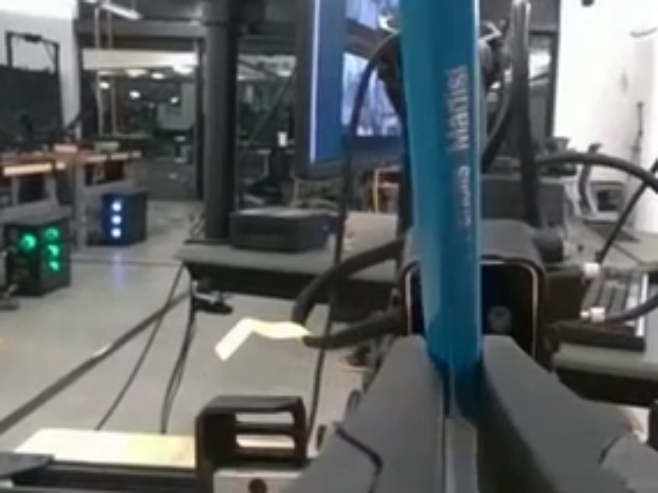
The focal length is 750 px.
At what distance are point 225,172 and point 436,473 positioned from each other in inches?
42.91

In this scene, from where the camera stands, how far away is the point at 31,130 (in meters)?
5.080

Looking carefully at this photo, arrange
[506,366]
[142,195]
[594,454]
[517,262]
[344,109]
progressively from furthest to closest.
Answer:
[142,195], [344,109], [517,262], [506,366], [594,454]

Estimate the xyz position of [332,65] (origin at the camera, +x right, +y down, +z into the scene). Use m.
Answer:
(0.007, -0.251, 1.044)

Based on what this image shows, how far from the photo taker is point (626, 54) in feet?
16.291

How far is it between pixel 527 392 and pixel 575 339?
2.845 feet

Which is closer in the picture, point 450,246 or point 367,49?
point 450,246

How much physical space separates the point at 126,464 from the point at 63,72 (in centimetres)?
525.4

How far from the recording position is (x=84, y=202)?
17.624 ft

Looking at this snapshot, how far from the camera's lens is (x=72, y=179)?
17.106 feet

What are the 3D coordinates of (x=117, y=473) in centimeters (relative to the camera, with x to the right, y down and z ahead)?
(-18.7, 20.2, 68.3)

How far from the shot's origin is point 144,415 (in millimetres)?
2961

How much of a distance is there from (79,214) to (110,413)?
107.58 inches

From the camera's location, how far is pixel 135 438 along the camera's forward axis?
765mm

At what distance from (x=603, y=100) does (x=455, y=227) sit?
537.7 cm

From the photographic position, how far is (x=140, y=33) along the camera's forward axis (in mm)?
5481

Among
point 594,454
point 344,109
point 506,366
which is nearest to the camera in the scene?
point 594,454

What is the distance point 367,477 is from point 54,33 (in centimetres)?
599.9

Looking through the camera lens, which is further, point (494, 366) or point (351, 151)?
point (351, 151)

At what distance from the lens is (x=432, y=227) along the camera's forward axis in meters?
0.086

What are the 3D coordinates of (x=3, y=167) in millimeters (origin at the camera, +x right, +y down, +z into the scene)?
(-1914, -466, 4597)

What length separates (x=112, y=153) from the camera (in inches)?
205.74
